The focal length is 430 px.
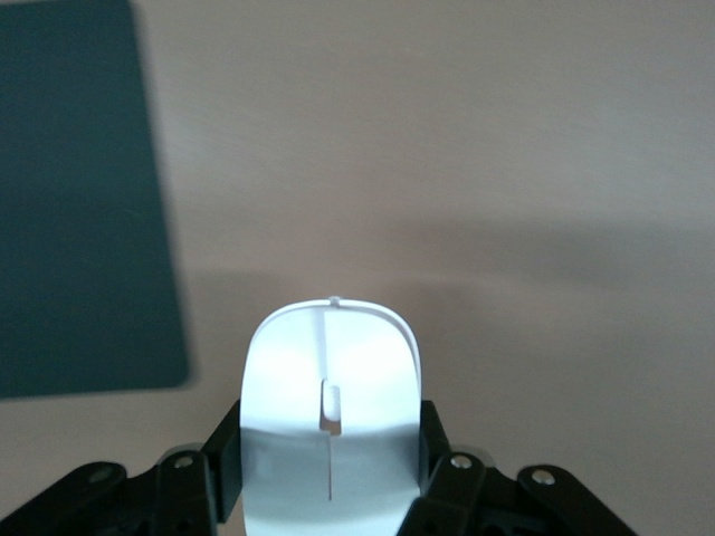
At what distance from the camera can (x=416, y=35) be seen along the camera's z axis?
0.693ft

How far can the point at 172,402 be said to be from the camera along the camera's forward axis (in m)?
0.247

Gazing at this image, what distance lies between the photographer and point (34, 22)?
0.212 metres

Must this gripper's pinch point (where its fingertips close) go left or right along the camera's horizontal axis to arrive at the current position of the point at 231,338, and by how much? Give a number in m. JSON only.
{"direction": "left", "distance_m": 0.061}

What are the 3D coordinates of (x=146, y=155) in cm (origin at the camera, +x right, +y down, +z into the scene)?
(-11.1, -6.1, 22.3)

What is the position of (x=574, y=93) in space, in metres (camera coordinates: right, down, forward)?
(0.107, -0.090, 0.214)

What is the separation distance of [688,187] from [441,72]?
140mm

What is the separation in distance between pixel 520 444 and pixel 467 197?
0.145 m

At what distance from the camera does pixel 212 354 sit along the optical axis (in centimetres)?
24.2

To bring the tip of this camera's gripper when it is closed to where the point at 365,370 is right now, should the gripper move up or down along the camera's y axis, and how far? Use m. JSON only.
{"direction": "up", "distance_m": 0.032}

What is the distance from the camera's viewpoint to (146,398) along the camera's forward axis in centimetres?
24.7

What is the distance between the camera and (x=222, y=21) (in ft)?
0.695

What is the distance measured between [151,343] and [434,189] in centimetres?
17.6

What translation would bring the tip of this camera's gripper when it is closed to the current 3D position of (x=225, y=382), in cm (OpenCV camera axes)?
(-6.7, 0.0, 8.0)

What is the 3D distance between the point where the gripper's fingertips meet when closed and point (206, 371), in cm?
11.1

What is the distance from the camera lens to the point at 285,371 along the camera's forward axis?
0.136 metres

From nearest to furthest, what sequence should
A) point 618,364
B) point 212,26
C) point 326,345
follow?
point 326,345, point 212,26, point 618,364

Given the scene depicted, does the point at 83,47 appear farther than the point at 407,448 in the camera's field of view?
Yes

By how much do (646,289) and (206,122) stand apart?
24.8cm

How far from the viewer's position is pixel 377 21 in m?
0.211

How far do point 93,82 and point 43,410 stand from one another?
186mm

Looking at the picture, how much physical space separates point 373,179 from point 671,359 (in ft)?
0.629

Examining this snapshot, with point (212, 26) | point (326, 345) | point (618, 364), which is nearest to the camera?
point (326, 345)

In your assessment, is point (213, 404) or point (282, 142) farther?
point (213, 404)

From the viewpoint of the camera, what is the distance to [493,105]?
21.6 centimetres

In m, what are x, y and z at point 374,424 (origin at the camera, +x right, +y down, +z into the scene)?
(0.004, 0.048, 0.136)
